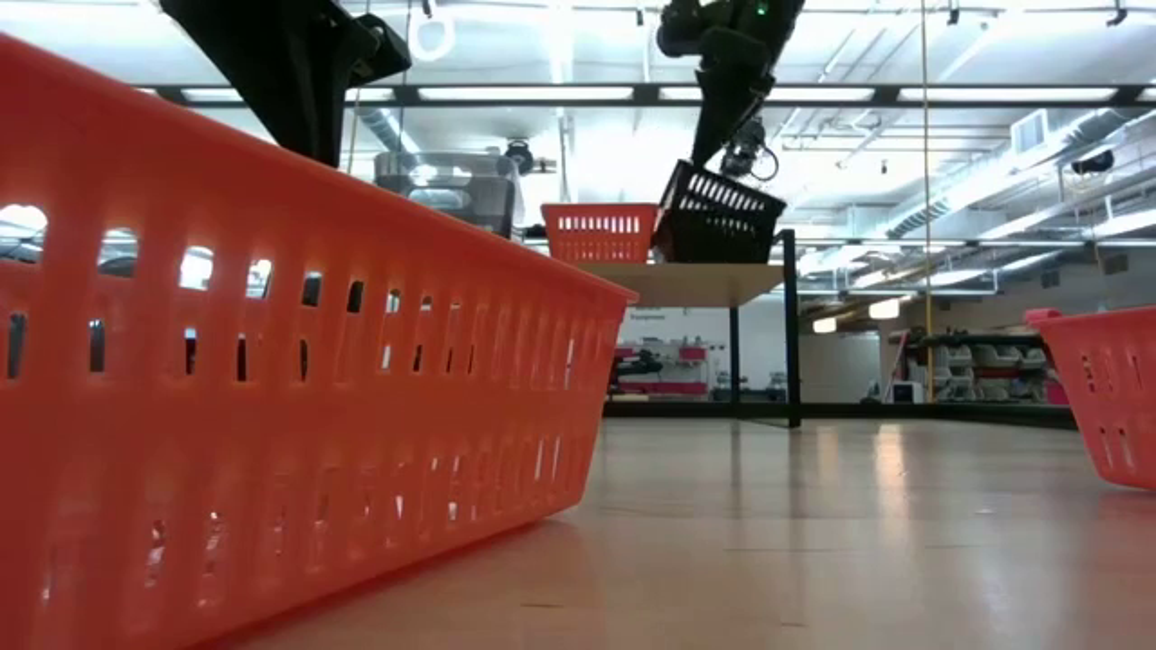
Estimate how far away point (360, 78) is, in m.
0.36
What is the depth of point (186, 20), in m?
0.25
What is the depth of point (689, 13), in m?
0.51
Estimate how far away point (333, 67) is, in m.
0.29
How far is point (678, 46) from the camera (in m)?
0.56
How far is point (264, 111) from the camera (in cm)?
26.2
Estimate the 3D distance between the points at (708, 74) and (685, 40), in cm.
6.1
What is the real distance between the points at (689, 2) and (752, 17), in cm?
5.6
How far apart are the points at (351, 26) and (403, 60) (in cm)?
6.2
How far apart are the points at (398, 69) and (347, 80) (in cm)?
3.4
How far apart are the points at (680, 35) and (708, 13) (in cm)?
3.0
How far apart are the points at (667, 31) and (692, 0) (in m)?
0.04
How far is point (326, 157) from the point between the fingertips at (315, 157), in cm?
0.8
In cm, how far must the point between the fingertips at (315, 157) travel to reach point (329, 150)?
1.0
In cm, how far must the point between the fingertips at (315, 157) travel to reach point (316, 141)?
1.3
